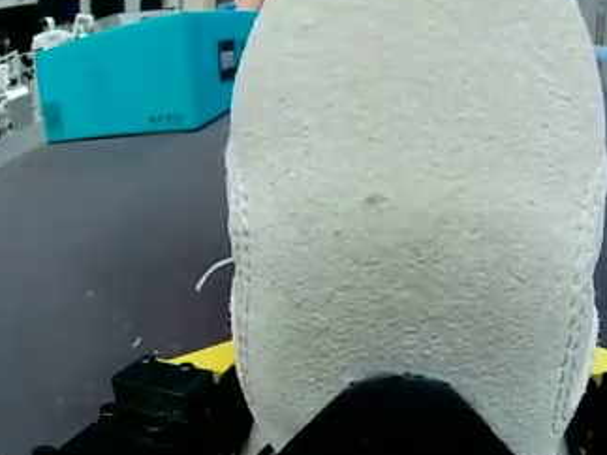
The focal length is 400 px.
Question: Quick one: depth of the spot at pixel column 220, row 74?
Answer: 0.490m

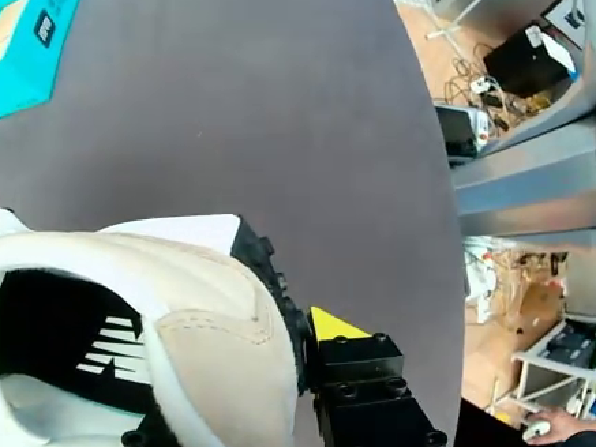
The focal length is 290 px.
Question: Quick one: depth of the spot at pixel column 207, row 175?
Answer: 0.351m

